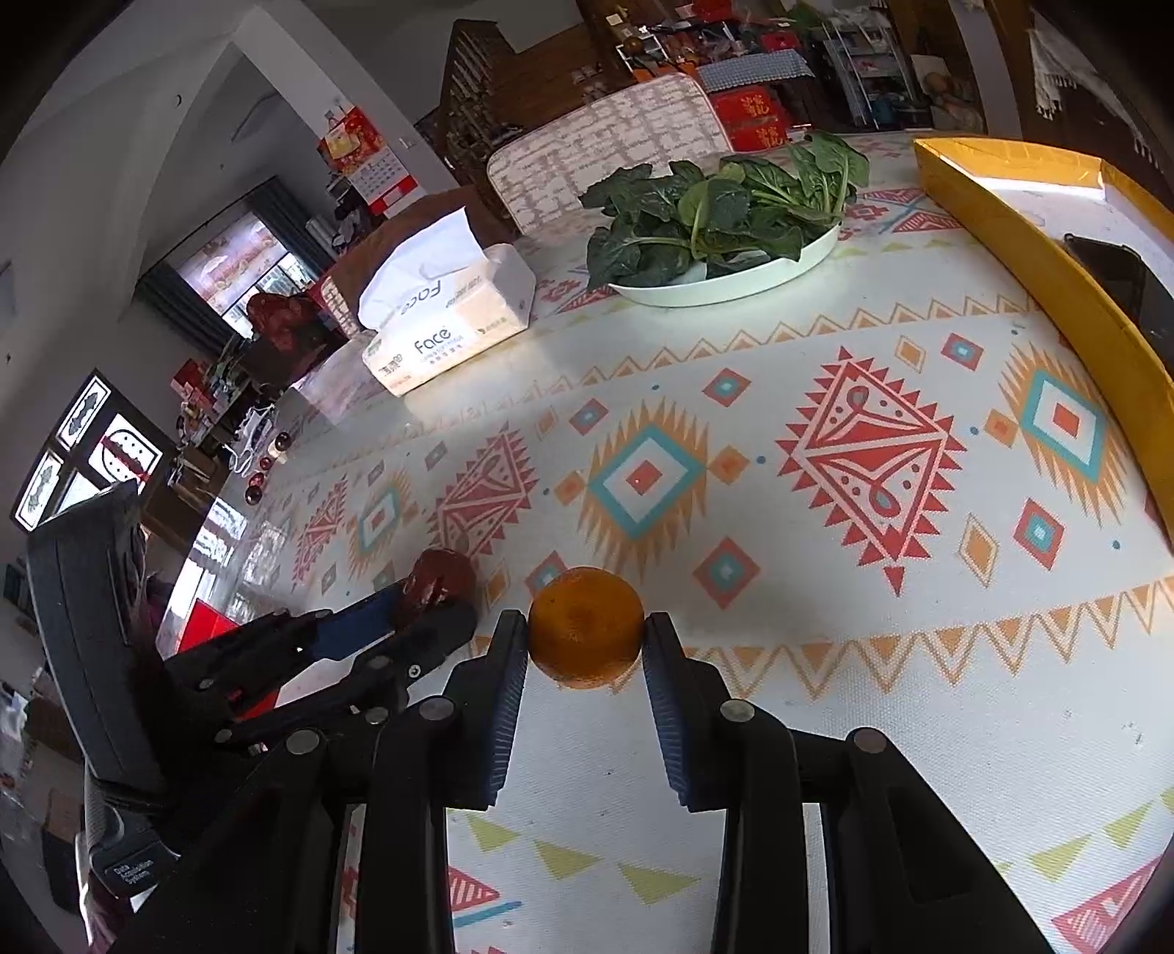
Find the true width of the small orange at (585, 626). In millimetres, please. My estimate is 30 millimetres.
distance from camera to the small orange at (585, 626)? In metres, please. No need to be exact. That's 0.11 metres.
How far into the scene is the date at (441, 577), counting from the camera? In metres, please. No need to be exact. About 0.18 metres.
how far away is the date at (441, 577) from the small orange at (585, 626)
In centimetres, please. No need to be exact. That's roughly 9 centimetres.
